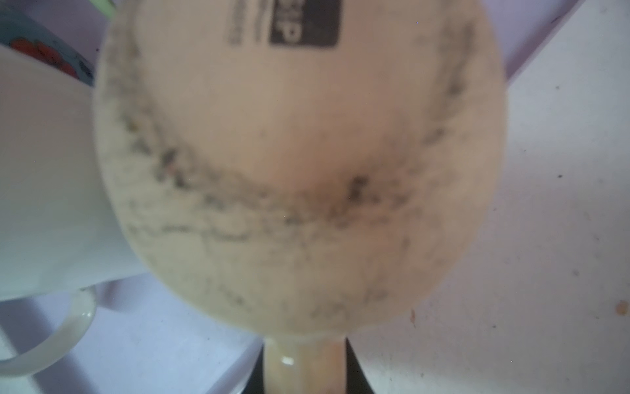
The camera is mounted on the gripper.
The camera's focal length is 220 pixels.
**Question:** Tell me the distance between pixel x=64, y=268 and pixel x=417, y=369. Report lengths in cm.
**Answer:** 16.0 centimeters.

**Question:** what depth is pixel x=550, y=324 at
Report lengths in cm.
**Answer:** 11.5 centimeters.

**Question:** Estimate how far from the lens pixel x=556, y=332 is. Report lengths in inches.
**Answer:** 4.5 inches.

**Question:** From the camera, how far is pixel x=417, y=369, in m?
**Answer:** 0.117 meters.

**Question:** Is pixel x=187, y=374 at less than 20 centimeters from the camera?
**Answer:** Yes.

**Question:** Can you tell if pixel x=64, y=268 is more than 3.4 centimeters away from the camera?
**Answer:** Yes.

